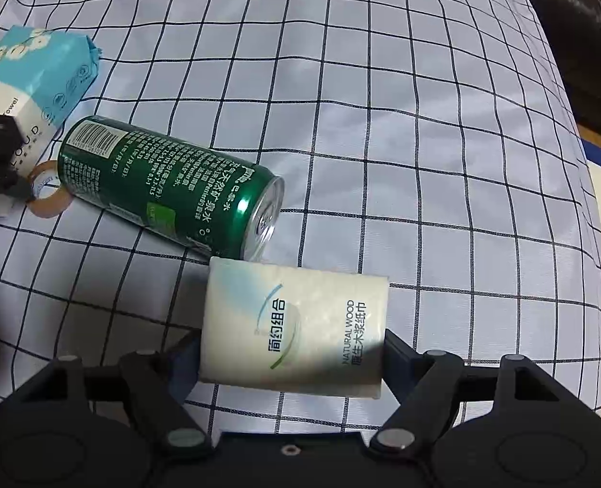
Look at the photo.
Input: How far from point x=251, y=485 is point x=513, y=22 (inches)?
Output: about 17.0 in
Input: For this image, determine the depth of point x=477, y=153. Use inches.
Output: about 8.8 in
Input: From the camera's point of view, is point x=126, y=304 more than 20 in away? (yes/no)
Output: no
